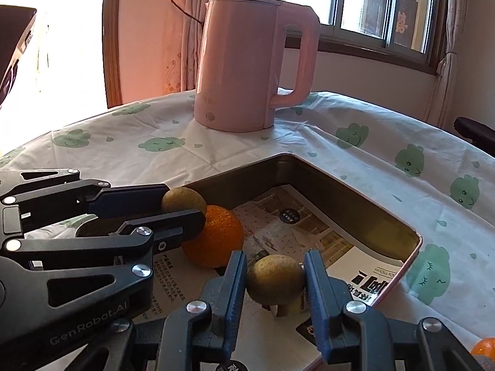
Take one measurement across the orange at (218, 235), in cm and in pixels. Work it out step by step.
Real span: about 4.5 cm
Edge pixels: (198, 266), (233, 213)
Apparent span = sqrt((233 - 198)^2 + (266 - 213)^2) = 64 px
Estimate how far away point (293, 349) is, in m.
0.133
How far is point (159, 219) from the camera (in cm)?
12.0
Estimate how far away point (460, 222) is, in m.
0.247
